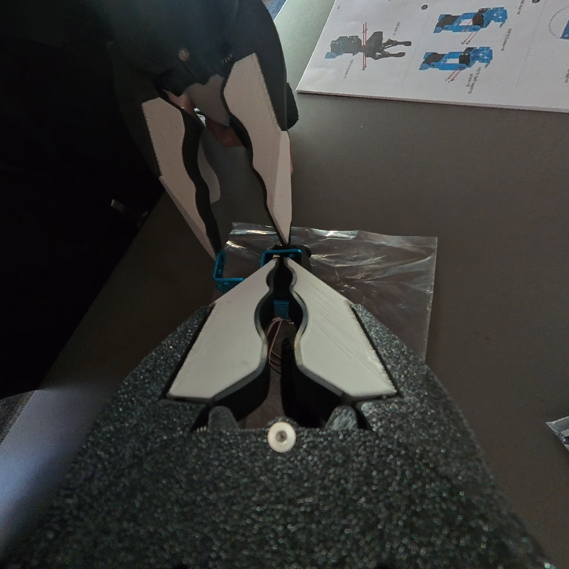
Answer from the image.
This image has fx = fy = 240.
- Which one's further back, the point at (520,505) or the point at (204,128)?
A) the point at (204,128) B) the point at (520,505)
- A
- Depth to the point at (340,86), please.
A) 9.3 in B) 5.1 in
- A
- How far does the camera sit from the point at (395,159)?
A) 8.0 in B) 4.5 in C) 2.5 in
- A
